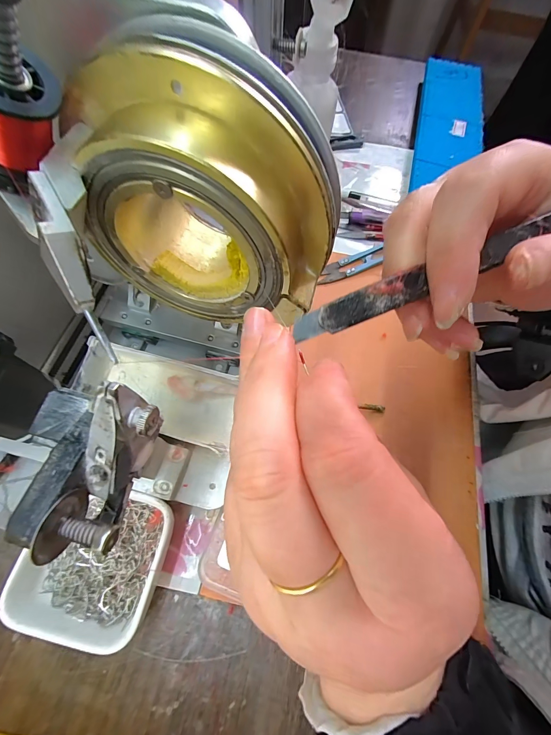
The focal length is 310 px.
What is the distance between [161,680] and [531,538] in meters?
0.274

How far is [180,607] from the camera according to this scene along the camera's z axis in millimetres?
204

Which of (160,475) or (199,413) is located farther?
(199,413)

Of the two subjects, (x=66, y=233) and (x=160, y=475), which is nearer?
(x=66, y=233)

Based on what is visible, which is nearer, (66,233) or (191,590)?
(66,233)

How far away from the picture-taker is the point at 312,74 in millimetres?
286

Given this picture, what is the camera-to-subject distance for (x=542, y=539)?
0.223 m

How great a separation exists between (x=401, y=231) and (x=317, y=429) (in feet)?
0.314

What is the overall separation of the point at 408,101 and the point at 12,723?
0.763 meters

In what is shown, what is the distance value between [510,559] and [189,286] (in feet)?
1.075

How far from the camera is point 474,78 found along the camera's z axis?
0.454 meters

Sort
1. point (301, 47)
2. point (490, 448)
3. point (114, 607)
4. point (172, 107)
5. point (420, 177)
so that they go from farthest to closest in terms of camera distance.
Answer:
point (420, 177) > point (490, 448) > point (301, 47) > point (114, 607) > point (172, 107)

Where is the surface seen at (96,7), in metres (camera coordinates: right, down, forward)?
(-0.059, -0.118, 0.101)

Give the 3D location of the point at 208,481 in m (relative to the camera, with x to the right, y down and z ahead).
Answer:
(-0.047, 0.080, 0.216)

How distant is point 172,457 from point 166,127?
18.2 centimetres

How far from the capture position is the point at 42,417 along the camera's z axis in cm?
12.6

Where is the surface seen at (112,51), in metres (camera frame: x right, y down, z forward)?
(-0.049, -0.095, 0.093)

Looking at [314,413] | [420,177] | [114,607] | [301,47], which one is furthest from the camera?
[420,177]

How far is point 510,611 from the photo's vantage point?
22.7cm

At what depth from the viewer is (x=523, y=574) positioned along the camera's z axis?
9.64 inches

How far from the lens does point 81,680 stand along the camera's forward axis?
18.8 centimetres

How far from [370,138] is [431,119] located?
0.076 m

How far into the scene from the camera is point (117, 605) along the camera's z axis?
19.1 centimetres
